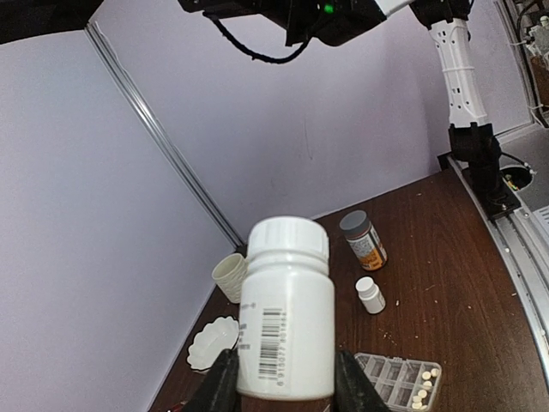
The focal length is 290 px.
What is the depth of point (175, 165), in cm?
89.1
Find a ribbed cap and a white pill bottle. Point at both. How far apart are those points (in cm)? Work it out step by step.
Ribbed cap: pixel (288, 233), depth ≈ 9.4 cm
White pill bottle: pixel (286, 341), depth ≈ 7.6 cm
Offset in the image plane ≈ 2.9 cm
Depth offset = 9.4 - 7.6 = 1.8 cm
Straight-line distance = √(offset in the image plane² + depth offset²) = √(2.9² + 1.8²) = 3.4 cm
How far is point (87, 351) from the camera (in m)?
0.467
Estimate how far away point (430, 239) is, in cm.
49.0
